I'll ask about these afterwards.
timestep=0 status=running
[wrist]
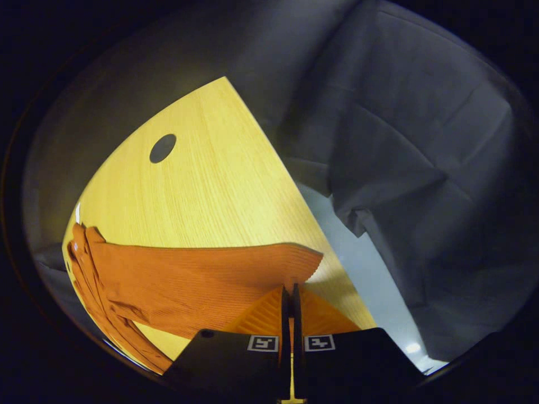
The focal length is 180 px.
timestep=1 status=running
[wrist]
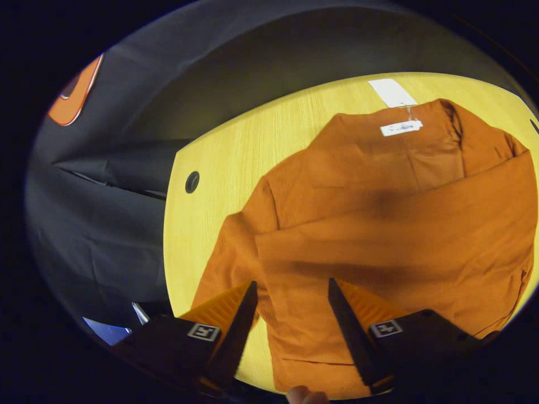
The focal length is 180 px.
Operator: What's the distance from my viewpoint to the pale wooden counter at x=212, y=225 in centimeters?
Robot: Estimated at 32.4 cm.
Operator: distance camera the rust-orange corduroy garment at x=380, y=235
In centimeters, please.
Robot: I'd estimate 15.1 cm.
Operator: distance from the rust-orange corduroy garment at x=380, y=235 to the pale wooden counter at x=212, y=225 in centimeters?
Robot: Close to 27.7 cm.
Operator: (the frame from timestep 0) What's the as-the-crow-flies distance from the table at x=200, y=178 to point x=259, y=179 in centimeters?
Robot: Around 7.1 cm, point to point.
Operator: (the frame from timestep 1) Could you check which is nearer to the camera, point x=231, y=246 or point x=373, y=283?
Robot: Point x=373, y=283 is closer to the camera.
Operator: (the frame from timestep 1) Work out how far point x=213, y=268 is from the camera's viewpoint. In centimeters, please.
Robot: Somewhere near 28.0 cm.
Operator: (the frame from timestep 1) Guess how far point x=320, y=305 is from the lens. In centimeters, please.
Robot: It's roughly 17.2 cm from the lens.
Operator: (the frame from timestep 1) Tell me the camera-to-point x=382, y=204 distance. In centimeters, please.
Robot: Somewhere near 15.9 cm.
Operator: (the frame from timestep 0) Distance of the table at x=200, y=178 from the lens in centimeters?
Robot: Roughly 19.1 cm from the viewpoint.
